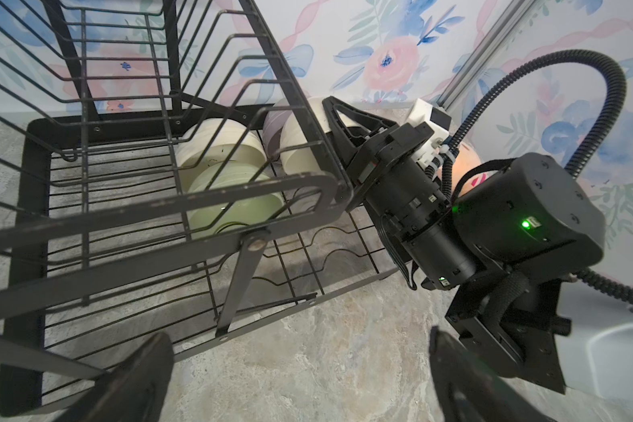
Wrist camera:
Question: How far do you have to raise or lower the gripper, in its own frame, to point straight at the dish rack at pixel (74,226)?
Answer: 4.8 centimetres up.

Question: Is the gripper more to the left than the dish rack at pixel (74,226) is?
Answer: No.

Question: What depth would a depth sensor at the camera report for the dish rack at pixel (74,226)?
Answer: 7.1 centimetres.

